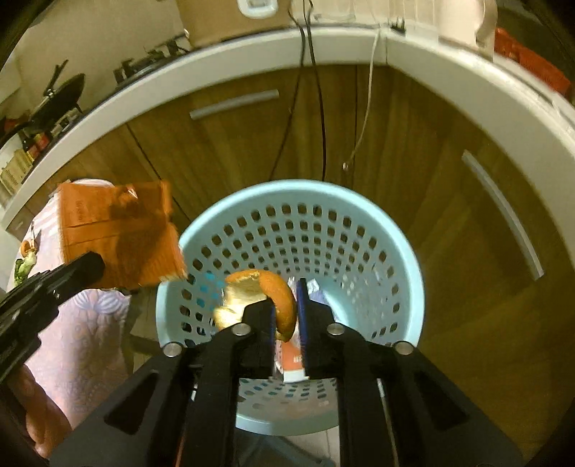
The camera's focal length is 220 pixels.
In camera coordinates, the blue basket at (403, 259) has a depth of 0.19 m.
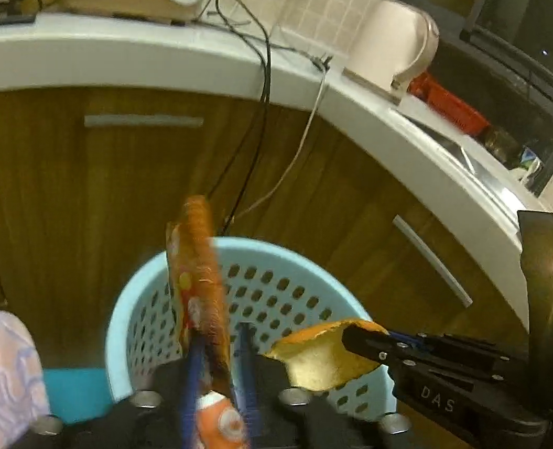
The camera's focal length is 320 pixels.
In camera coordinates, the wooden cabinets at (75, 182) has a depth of 0.33 m.
